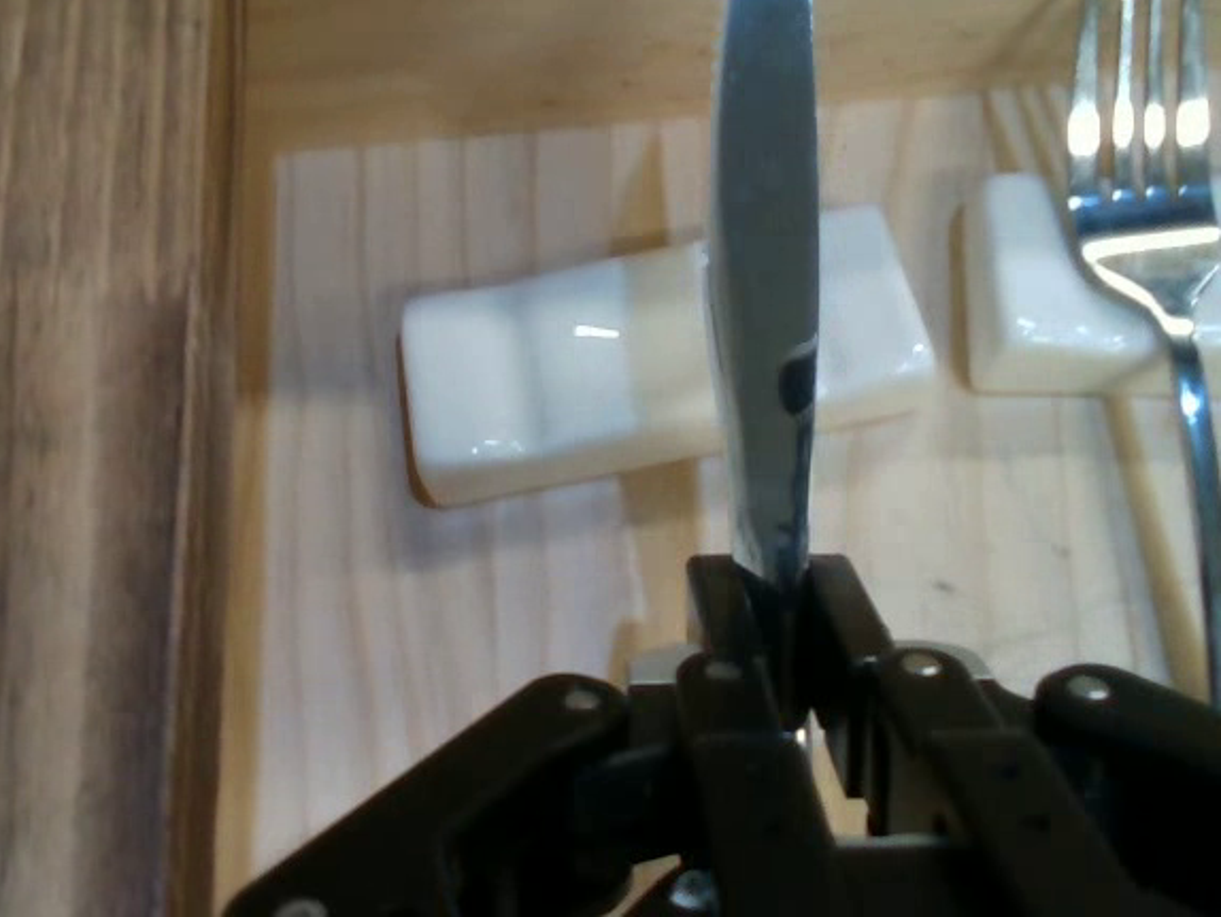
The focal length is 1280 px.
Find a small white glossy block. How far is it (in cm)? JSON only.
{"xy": [1047, 332], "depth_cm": 25.2}
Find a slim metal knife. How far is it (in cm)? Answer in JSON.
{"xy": [764, 184], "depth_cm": 14.9}
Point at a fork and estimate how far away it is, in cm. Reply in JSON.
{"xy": [1143, 215], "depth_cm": 25.0}
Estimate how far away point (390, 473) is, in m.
0.28
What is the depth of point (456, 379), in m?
0.26
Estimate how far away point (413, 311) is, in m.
0.27
